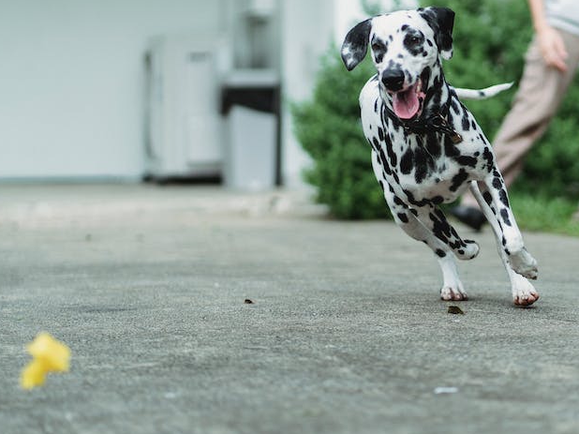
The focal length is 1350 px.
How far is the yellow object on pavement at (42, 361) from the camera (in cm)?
255.5
